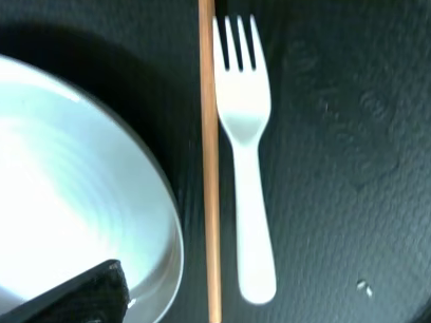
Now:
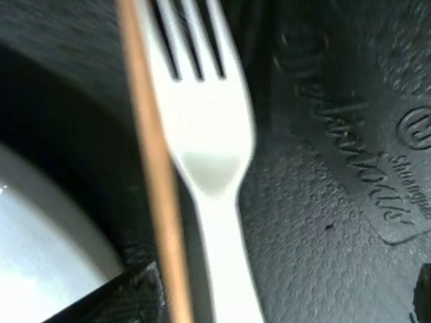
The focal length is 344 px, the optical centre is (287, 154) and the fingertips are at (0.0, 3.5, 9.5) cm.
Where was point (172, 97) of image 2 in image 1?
[224, 82]
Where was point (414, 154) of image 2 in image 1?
[369, 121]
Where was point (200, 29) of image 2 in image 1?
[244, 41]
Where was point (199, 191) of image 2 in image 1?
[234, 140]
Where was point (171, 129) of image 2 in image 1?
[220, 100]
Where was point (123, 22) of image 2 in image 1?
[199, 36]
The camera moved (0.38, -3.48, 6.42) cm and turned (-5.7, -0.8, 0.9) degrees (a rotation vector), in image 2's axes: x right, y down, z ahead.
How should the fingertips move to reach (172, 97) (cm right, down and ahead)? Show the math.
Same point in image 1: (224, 82)
Lens distortion: small
Without the rotation = (224, 82) rotated by (5.7, 0.8, -0.9) degrees = (226, 47)
Parallax in x = 226 - 172 = 54 px
Pixels from centre = 226 - 287 = -61 px
Depth = (focal length * move right - pixels from centre * move ahead) / parallax = (344 * 0.38 - (-61) * 6.42) / 54 = (130.72 - (-391.62)) / 54 = 522.34 / 54 = 9.7 cm
Right of the camera = (x - centre x) * depth / focal length = (172 - 287) * 9.7 / 344 = -3.2 cm
Down from the camera = (y - centre y) * depth / focal length = (97 - 154) * 9.7 / 344 = -1.6 cm
From the fingertips = (right, down, depth) - fingertips = (-3.2, -1.6, 9.7) - (0.0, 3.5, 9.5) = (-3.2, -5.1, 0.2) cm
Would the fingertips close on that exact spot? no
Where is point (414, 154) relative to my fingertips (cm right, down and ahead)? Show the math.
Same point in image 1: (369, 121)
Lens distortion: small
Without the rotation = (369, 121) rotated by (5.7, 0.8, -0.9) degrees = (375, 84)
Parallax in y = 84 - 154 = -70 px
Pixels from centre = 84 - 154 = -70 px
Depth = (focal length * move down - pixels from centre * move ahead) / parallax = (344 * (-3.48) - (-70) * 6.42) / (-70) = (-1197.12 - (-449.4)) / (-70) = -747.72 / (-70) = 10.7 cm
Right of the camera = (x - centre x) * depth / focal length = (414 - 287) * 10.7 / 344 = 4.0 cm
Down from the camera = (y - centre y) * depth / focal length = (154 - 154) * 10.7 / 344 = 0.0 cm
From the fingertips = (right, down, depth) - fingertips = (4.0, 0.0, 10.7) - (0.0, 3.5, 9.5) = (4.0, -3.5, 1.2) cm
Would the fingertips close on that exact spot? no
